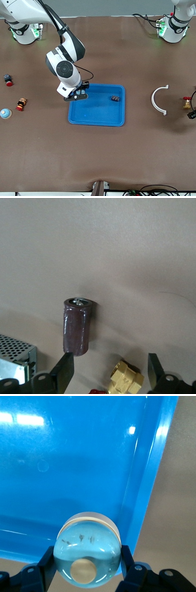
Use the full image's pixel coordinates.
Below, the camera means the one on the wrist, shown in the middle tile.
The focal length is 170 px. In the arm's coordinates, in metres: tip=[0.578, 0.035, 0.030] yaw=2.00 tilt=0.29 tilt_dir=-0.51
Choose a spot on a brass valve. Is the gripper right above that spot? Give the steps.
Brass valve: pixel (126, 381)
Spot straight below the gripper: (119, 346)
Offset right in the image: about 0.012 m
Offset up in the image: about -0.031 m
Image right, in the arm's axes = (cos(yaw), sin(yaw)) = (cos(2.00), sin(2.00)) = (-0.416, 0.909)
Image up, in the arm's axes = (-sin(yaw), cos(yaw)) = (-0.909, -0.416)
Move = offset right * image right + offset up * image up = 0.012 * (-0.416, 0.909) + (-0.031) * (-0.909, -0.416) = (0.023, 0.024) m
Goal = tip + move = (0.578, 0.035) + (0.023, 0.024) = (0.601, 0.059) m
Length of the move = sqrt(0.023^2 + 0.024^2) = 0.033 m
Lined up (within 0.02 m)? 0.033 >= 0.02, so no
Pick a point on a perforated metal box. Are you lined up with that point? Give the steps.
Perforated metal box: pixel (3, 358)
Spot straight below the gripper: (119, 346)
Offset right in the image: about -0.138 m
Offset up in the image: about -0.014 m
Image right, in the arm's axes = (cos(yaw), sin(yaw)) = (cos(2.00), sin(2.00)) = (-0.416, 0.909)
Image up, in the arm's axes = (-sin(yaw), cos(yaw)) = (-0.909, -0.416)
Move = offset right * image right + offset up * image up = -0.138 * (-0.416, 0.909) + (-0.014) * (-0.909, -0.416) = (0.070, -0.120) m
Goal = tip + move = (0.578, 0.035) + (0.070, -0.120) = (0.648, -0.085) m
Length of the move = sqrt(0.070^2 + (-0.120)^2) = 0.139 m
Lined up (within 0.02 m)? 0.139 >= 0.02, so no
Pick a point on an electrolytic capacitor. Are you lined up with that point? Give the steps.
Electrolytic capacitor: pixel (77, 326)
Spot straight below the gripper: (119, 346)
Offset right in the image: about -0.041 m
Offset up in the image: about 0.031 m
Image right, in the arm's axes = (cos(yaw), sin(yaw)) = (cos(2.00), sin(2.00)) = (-0.416, 0.909)
Image up, in the arm's axes = (-sin(yaw), cos(yaw)) = (-0.909, -0.416)
Move = offset right * image right + offset up * image up = -0.041 * (-0.416, 0.909) + 0.031 * (-0.909, -0.416) = (-0.011, -0.050) m
Goal = tip + move = (0.578, 0.035) + (-0.011, -0.050) = (0.567, -0.015) m
Length of the move = sqrt((-0.011)^2 + (-0.050)^2) = 0.051 m
Lined up (within 0.02 m)? 0.051 >= 0.02, so no
